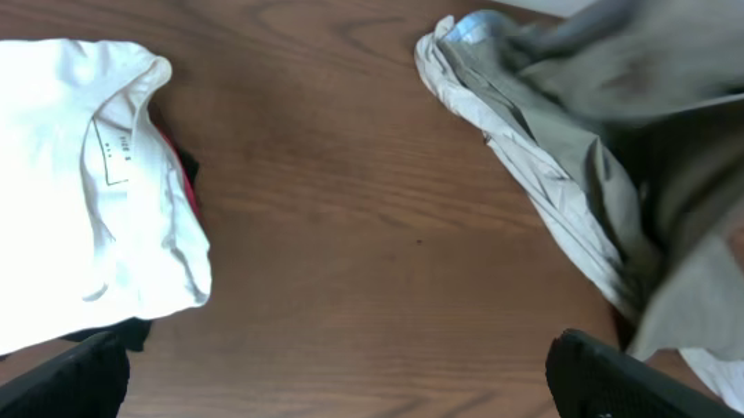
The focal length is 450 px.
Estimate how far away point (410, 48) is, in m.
0.590
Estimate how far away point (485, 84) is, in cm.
56.9
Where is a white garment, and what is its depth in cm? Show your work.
Location: (53, 243)
Edge pixels: (3, 41), (65, 333)
Size in the image = sqrt((65 - 3)^2 + (333 - 41)^2) = 299 px
Real size ≈ 20.1 cm
Distance = focal length * real size / size in the image = 450 * 20.1 / 299 = 30.3 cm
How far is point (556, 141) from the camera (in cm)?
56.8
